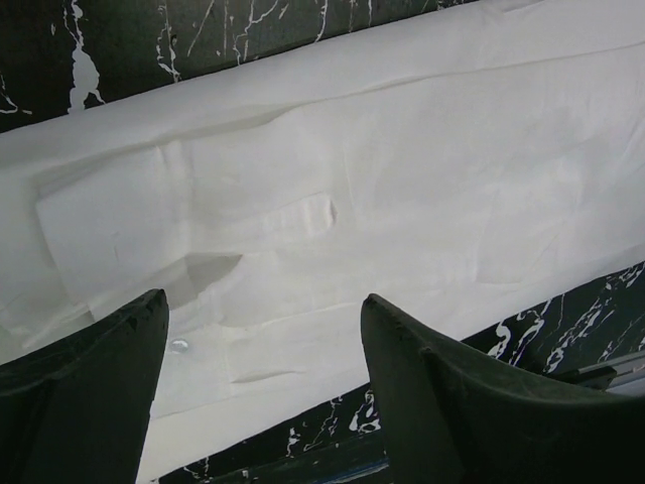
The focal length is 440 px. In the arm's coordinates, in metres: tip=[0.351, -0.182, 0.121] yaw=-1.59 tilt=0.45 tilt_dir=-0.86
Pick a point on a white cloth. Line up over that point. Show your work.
White cloth: at (444, 161)
Spot straight below the gripper: (202, 185)
Error right in the picture ≈ 0.149 m
Error up in the picture ≈ -0.006 m, ignoring height (the point only appears above the landing spot because of the viewpoint)
Picture right, in the arm's axes = (cos(yaw), sin(yaw)) = (cos(-1.59), sin(-1.59)) = (-0.019, -1.000)
Picture up, in the arm's axes = (-sin(yaw), cos(yaw)) = (1.000, -0.019)
Move = error right × picture right + error up × picture up = 0.149 × (-0.019, -1.000) + (-0.006) × (1.000, -0.019) = (-0.009, -0.149) m
Goal = tip + move = (0.351, -0.182) + (-0.009, -0.149) = (0.342, -0.331) m
Length of the move = √((-0.009)² + (-0.149)²) = 0.149 m
Lined up to begin with (within 0.02 m)? 0.149 ≥ 0.02, so no
